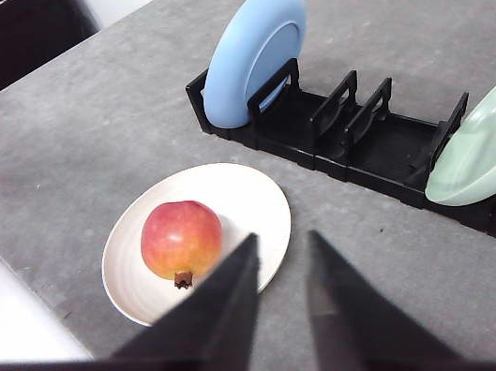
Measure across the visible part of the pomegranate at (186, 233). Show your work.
Physical size ≈ 7.9 cm
Edges: (156, 273), (207, 206)
Apparent size = sqrt((207 - 156)^2 + (273 - 206)^2) = 84 px
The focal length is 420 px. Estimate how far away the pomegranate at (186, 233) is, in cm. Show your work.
Distance from the camera = focal length * physical size / apparent size = 420 * 7.9 / 84 = 39.5 cm
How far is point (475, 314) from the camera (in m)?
0.36
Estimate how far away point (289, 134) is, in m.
0.56
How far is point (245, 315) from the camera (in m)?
0.09
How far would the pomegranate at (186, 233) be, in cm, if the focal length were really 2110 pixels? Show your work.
Distance from the camera = focal length * physical size / apparent size = 2110 * 7.9 / 84 = 198.4 cm
